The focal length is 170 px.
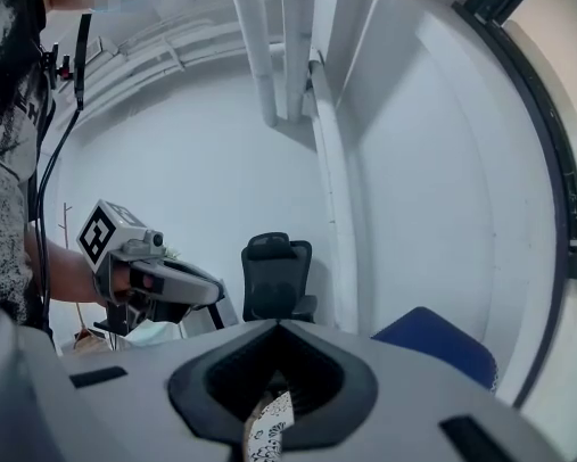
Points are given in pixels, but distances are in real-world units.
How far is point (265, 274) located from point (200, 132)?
1.345 meters

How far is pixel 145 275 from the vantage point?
150mm

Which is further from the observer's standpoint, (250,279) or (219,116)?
(219,116)

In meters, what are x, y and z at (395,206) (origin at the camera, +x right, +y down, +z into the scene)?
(0.462, -0.108, 0.685)

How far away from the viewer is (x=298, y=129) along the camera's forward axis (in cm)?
131.2

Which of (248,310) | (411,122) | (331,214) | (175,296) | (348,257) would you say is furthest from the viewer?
(248,310)

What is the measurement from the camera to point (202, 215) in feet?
4.291

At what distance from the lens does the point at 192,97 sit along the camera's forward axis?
130.9 cm

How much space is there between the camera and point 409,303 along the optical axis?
611 millimetres

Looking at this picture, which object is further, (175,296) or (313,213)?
(313,213)

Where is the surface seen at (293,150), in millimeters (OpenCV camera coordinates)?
(41, -640, 1311)

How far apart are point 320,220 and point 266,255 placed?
19.28 inches

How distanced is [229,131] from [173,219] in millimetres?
897

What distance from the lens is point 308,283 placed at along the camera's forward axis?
51.08 inches

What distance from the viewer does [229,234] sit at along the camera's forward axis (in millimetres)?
1304

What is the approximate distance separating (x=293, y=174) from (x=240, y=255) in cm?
75.1

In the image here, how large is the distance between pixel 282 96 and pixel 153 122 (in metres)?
1.346

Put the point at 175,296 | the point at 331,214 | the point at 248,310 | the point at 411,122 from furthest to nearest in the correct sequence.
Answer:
1. the point at 248,310
2. the point at 331,214
3. the point at 411,122
4. the point at 175,296

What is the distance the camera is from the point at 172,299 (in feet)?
0.517

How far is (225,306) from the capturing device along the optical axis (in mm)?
1196

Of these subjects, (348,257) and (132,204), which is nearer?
(348,257)

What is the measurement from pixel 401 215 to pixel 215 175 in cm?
130.6

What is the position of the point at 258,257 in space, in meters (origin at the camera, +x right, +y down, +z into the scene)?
(-0.202, 0.183, 1.155)
